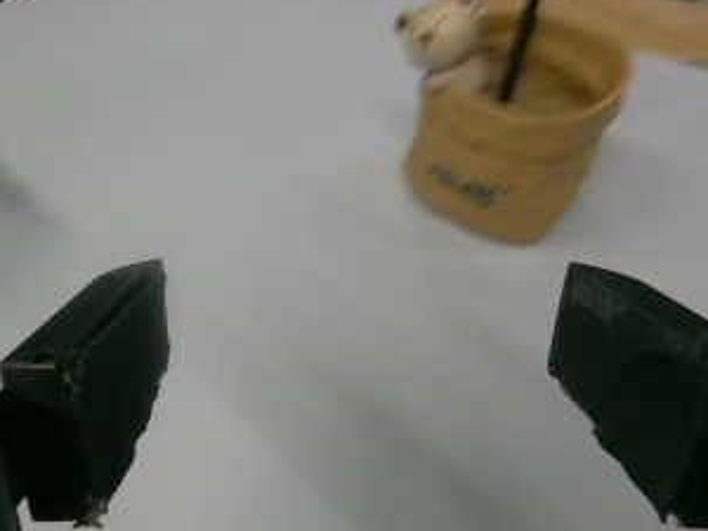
**Question:** Tell me the distance between the camera and pixel (263, 67).
**Answer:** ~35.4 cm.

**Question:** Tell me the distance between the camera and pixel (27, 34).
**Answer:** ~41.9 cm.

**Question:** Tell me the distance between the camera and the stick at (518, 43).
**Answer:** ~22.0 cm.

**Question:** Tell me the distance between the camera and the cup at (513, 138).
**Answer:** ~19.7 cm.

**Question:** Tell me the distance between the camera and pixel (194, 248).
**Answer:** ~26.7 cm.

**Question:** Tell me the distance between the camera and pixel (442, 149).
**Answer:** ~22.3 cm.

**Question:** Along the viewing direction, how far away is pixel (466, 355)?
**Answer:** ~22.1 cm.

